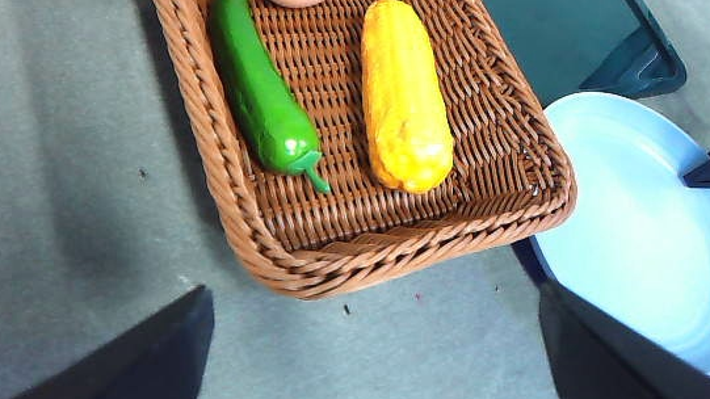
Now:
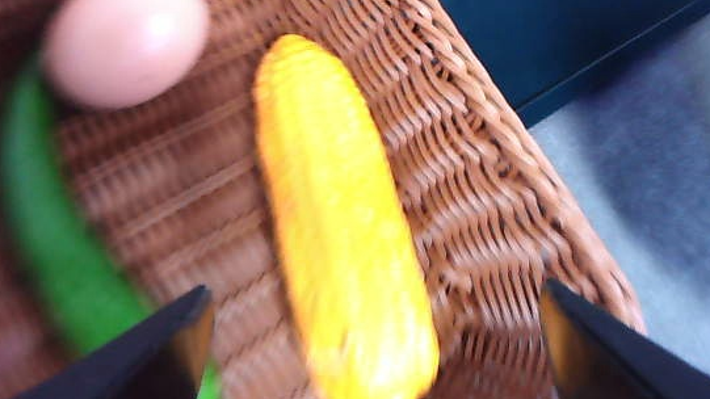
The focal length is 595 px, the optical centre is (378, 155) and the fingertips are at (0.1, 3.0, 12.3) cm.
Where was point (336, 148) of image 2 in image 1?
[412, 44]
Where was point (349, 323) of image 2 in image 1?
[408, 118]
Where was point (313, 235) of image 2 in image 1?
[392, 80]
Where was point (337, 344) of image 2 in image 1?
[398, 129]
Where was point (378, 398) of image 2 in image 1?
[417, 164]
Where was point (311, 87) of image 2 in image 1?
[402, 14]
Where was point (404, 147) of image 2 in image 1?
[446, 76]
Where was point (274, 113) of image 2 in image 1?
[377, 22]
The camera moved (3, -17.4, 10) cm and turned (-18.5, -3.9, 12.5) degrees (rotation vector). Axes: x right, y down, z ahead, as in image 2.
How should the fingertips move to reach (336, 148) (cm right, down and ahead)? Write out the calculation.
Match in image 1: (412, 44)
Lens distortion: small
Corrected for the turn = (412, 44) rotated by (18.5, 3.9, -12.5) degrees = (409, -186)
Shift in y = -186 - 148 = -334 px
Pixels from centre = -186 - 155 = -341 px
Depth = (focal length * move down - pixels from centre * move ahead) / shift = (595 * (-17.4) - (-341) * 10) / (-334) = (-10353 - (-3410)) / (-334) = -6943 / (-334) = 20.8 cm
Right of the camera = (x - centre x) * depth / focal length = (336 - 378) * 20.8 / 595 = -1.5 cm
Down from the camera = (y - centre y) * depth / focal length = (148 - 155) * 20.8 / 595 = -0.2 cm
Offset = (right, down, depth) - fingertips = (-1.5, -0.2, 20.8) - (0.1, 3.0, 12.3) = (-1.6, -3.2, 8.5) cm
Would the fingertips close on that exact spot? no
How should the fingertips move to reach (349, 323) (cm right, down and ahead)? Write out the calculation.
Match in image 1: (408, 118)
Lens distortion: small
Corrected for the turn = (408, 118) rotated by (18.5, 3.9, -12.5) degrees = (421, -96)
Shift in y = -96 - 323 = -419 px
Pixels from centre = -96 - 155 = -251 px
Depth = (focal length * move down - pixels from centre * move ahead) / shift = (595 * (-17.4) - (-251) * 10) / (-419) = (-10353 - (-2510)) / (-419) = -7843 / (-419) = 18.7 cm
Right of the camera = (x - centre x) * depth / focal length = (349 - 378) * 18.7 / 595 = -0.9 cm
Down from the camera = (y - centre y) * depth / focal length = (323 - 155) * 18.7 / 595 = 5.3 cm
Offset = (right, down, depth) - fingertips = (-0.9, 5.3, 18.7) - (0.1, 3.0, 12.3) = (-1.0, 2.3, 6.4) cm
Would the fingertips close on that exact spot? no
